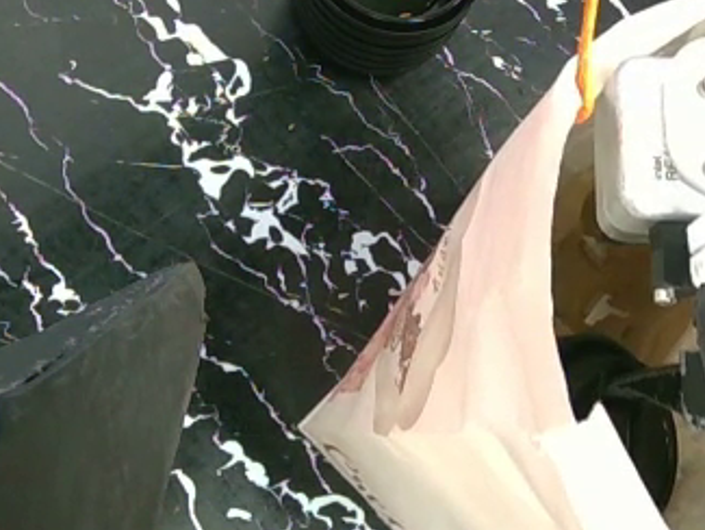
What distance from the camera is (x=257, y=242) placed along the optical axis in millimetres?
438

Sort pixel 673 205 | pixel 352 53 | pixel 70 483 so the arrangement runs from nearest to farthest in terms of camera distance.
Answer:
pixel 70 483 → pixel 673 205 → pixel 352 53

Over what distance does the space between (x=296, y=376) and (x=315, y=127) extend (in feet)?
0.425

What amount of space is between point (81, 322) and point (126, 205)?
319mm

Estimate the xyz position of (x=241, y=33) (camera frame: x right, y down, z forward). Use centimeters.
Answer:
(-5.8, -12.3, 45.0)

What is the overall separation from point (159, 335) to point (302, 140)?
0.327 metres

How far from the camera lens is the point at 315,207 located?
447 mm

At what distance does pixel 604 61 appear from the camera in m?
0.203

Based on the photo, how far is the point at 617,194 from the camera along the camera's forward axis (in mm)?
185

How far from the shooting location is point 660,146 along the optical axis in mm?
183

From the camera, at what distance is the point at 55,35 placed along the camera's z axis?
430 millimetres

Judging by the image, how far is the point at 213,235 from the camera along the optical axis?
435 millimetres

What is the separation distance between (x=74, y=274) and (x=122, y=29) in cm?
12.5

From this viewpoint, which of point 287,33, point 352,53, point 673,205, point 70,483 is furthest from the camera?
point 287,33

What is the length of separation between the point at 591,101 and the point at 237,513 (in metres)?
0.293

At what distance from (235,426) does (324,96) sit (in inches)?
6.87

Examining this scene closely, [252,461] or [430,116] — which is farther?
[430,116]

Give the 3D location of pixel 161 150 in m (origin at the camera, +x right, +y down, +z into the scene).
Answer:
(-0.094, -0.058, 0.434)

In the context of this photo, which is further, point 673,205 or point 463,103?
point 463,103

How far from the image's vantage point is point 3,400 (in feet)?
0.300

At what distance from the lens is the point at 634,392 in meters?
0.318

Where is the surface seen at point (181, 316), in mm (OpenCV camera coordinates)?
(-27, 8, 140)

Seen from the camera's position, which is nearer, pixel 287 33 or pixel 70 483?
pixel 70 483
